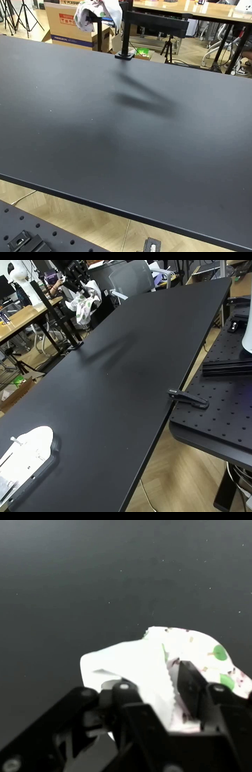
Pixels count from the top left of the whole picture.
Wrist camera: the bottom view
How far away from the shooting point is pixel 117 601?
41.4 centimetres

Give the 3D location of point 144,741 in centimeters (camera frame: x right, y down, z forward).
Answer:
(0.6, 3.1, 8.2)

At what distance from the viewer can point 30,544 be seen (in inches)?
16.20

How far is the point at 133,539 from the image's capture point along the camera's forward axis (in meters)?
0.393

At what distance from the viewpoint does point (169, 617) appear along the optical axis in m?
0.411

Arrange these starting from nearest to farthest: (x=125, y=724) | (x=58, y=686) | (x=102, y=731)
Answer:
(x=125, y=724) → (x=102, y=731) → (x=58, y=686)

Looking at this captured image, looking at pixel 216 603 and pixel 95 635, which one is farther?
pixel 95 635

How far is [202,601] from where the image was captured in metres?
0.401

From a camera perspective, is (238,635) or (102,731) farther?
(238,635)

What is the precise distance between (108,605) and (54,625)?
0.329 feet

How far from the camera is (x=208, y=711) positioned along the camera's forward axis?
127 mm

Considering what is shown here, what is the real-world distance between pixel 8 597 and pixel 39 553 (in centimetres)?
9.3

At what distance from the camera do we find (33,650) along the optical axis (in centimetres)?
44.7

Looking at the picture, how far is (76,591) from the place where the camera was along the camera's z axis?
0.418 meters

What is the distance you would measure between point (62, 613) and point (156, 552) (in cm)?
17.9

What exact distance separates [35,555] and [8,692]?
0.832 ft

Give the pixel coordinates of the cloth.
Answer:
(137, 664)

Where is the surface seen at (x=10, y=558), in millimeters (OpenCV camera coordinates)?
(-193, -147, 420)
